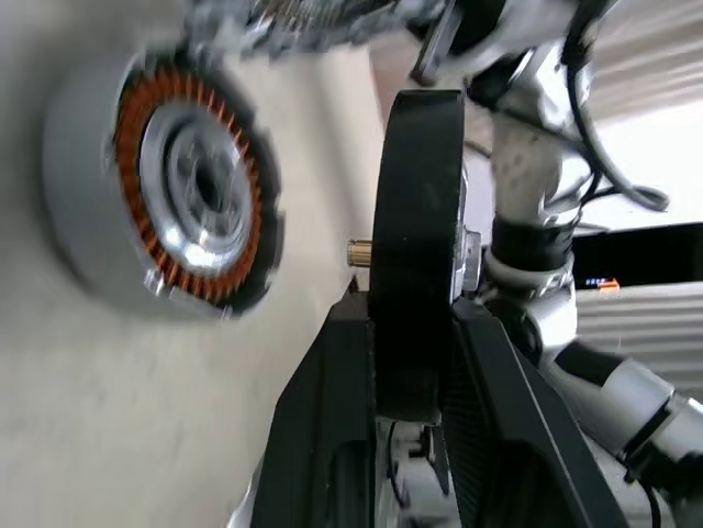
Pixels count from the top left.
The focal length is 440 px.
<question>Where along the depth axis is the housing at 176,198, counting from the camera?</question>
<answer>13 centimetres</answer>
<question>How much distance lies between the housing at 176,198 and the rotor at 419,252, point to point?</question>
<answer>9 centimetres</answer>
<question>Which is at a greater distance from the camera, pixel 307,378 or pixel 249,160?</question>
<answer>pixel 249,160</answer>
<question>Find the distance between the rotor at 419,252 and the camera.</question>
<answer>8 centimetres</answer>
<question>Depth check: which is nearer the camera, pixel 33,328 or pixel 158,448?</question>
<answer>pixel 33,328</answer>
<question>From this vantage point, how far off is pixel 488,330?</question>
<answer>7 centimetres</answer>
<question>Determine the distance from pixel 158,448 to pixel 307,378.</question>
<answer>11 centimetres</answer>
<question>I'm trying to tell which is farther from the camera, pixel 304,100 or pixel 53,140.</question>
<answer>pixel 304,100</answer>
